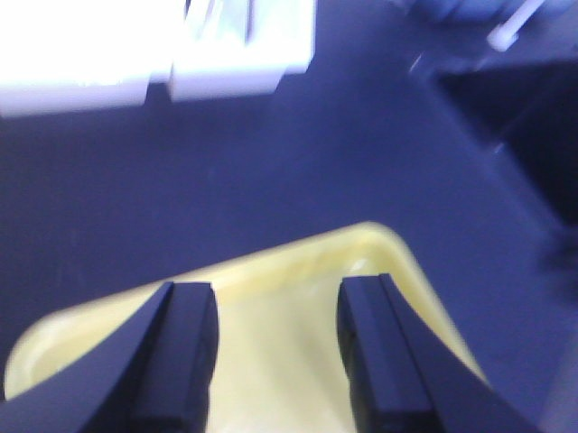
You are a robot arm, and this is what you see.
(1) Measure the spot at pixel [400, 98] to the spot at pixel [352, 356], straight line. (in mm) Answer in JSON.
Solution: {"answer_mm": 565}
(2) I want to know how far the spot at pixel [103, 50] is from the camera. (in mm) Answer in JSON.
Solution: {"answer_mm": 478}
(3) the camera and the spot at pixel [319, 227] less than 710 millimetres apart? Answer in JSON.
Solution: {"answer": true}
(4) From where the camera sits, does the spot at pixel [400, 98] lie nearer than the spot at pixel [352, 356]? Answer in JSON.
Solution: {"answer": false}
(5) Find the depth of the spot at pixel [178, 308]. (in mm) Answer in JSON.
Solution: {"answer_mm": 104}
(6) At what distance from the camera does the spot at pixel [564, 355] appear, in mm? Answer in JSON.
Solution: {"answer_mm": 457}
